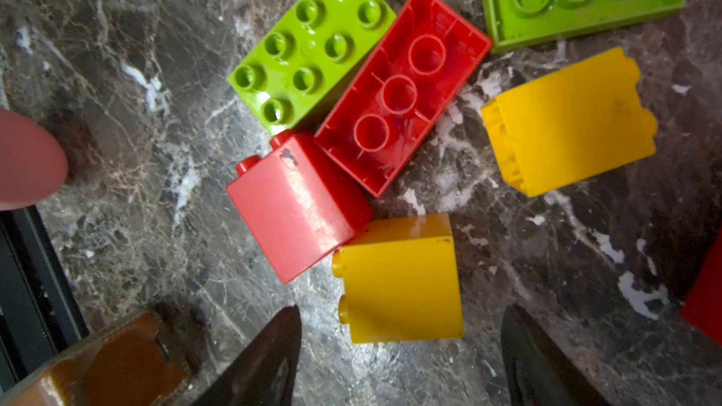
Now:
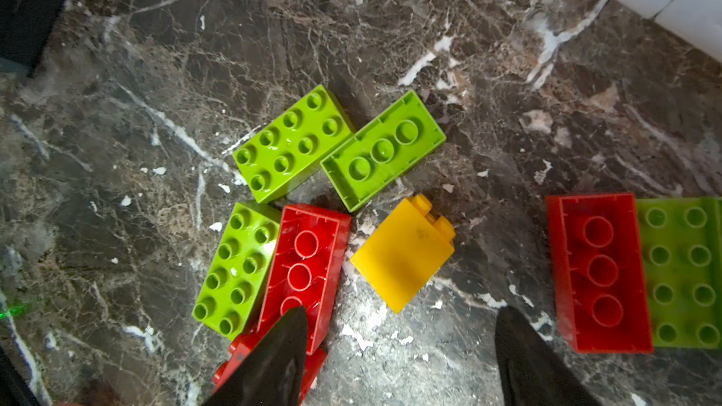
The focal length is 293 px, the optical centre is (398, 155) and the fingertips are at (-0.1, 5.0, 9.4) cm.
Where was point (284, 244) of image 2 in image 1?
[395, 40]
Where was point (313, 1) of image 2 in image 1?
out of view
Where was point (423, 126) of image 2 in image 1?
out of view
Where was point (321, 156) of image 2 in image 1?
out of view
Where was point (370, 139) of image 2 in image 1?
out of view
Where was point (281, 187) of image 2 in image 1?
out of view
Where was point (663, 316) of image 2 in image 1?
out of view
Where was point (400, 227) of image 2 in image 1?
[593, 84]
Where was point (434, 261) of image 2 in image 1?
[620, 154]
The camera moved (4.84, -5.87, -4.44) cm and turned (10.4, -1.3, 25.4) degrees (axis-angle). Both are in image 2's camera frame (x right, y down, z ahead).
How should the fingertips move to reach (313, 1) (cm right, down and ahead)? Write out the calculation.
Same point in image 1: out of view, so can't triangulate
Estimated depth ≈ 18.5 cm
Right of the camera ≈ -5.4 cm
Down from the camera ≈ -9.2 cm
From the fingertips = (right, down, depth) - fingertips = (-5.4, -9.2, 18.5) - (-0.1, 5.0, 9.4) = (-5.3, -14.2, 9.1) cm
Between the fingers? no
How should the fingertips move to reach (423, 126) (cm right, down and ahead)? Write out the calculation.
Same point in image 1: out of view, so can't triangulate
Estimated depth ≈ 15.9 cm
Right of the camera = (x - centre x) · depth / focal length = (423 - 398) · 15.9 / 293 = 1.4 cm
Down from the camera = (y - centre y) · depth / focal length = (126 - 155) · 15.9 / 293 = -1.6 cm
From the fingertips = (right, down, depth) - fingertips = (1.4, -1.6, 15.9) - (-0.1, 5.0, 9.4) = (1.5, -6.6, 6.5) cm
Between the fingers? no
